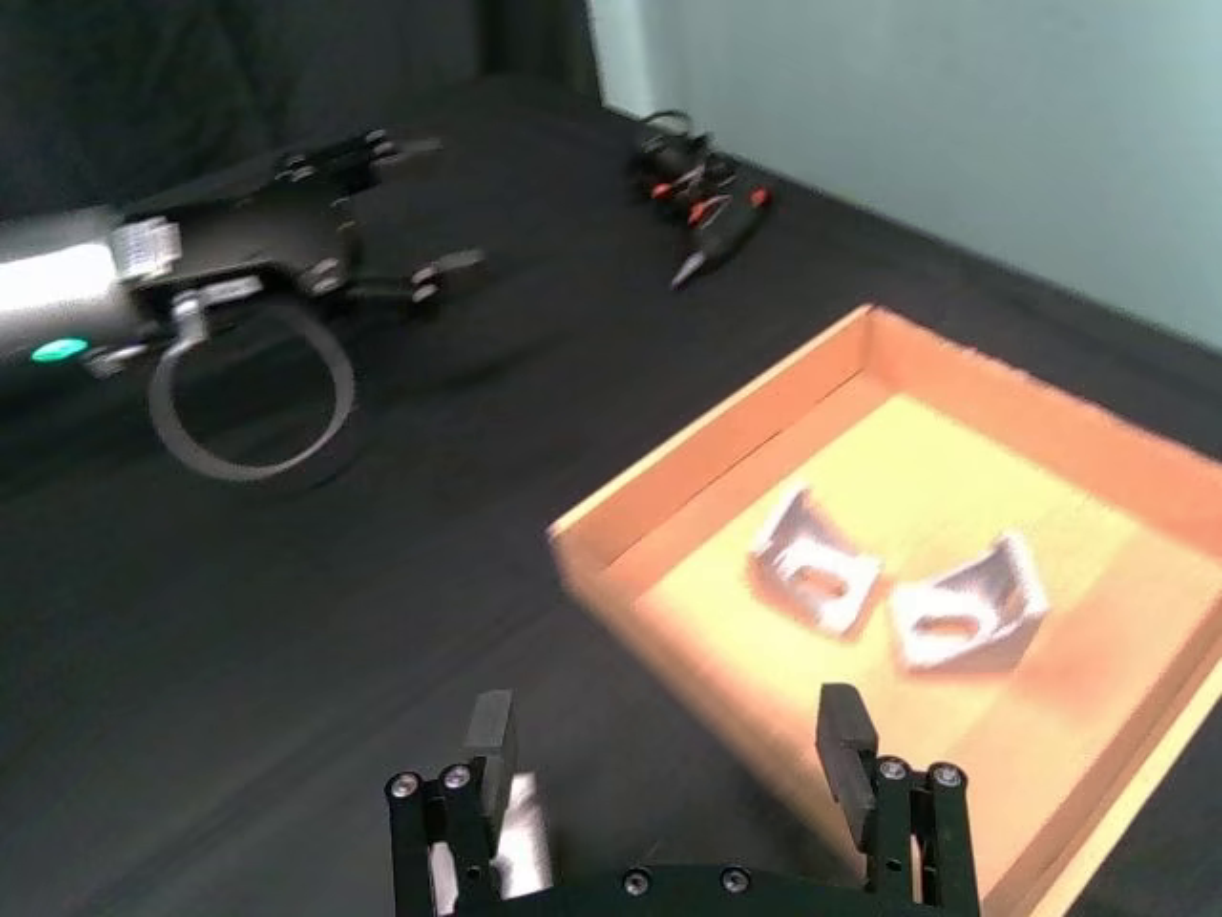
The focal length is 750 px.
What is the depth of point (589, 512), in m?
0.303
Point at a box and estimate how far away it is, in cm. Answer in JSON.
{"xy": [923, 444], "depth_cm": 36.2}
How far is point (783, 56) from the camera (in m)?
0.842
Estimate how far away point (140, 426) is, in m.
0.436
